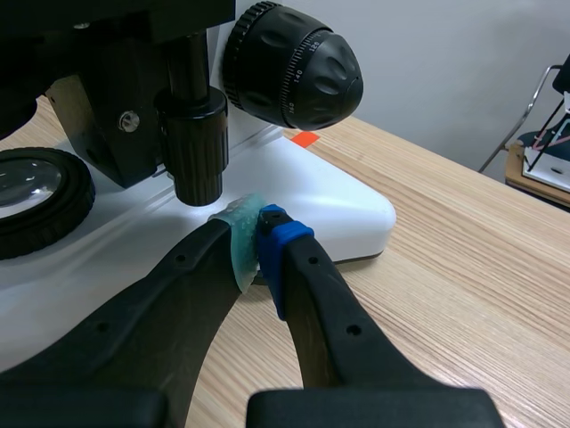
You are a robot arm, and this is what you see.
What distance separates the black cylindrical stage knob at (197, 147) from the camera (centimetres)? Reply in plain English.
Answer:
The black cylindrical stage knob at (197, 147) has a depth from the camera of 13.4 cm.
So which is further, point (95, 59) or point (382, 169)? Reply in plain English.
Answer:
Seen from the camera, of point (95, 59) and point (382, 169) the further one is point (382, 169).
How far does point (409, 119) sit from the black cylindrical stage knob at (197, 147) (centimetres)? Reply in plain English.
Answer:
The actual distance between the black cylindrical stage knob at (197, 147) and point (409, 119) is close to 117.3 cm.
